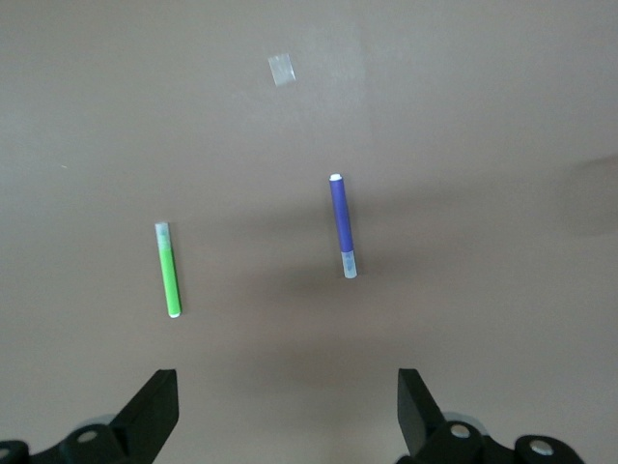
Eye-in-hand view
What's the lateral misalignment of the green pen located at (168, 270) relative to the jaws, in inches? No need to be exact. left 7 in
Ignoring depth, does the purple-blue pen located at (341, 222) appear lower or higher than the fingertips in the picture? higher
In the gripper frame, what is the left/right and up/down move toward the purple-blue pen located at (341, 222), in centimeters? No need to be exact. right 5 cm; up 5 cm
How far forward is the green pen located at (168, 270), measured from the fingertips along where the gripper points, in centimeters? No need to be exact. 33 cm
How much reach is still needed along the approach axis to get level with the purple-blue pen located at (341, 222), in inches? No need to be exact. 12 in
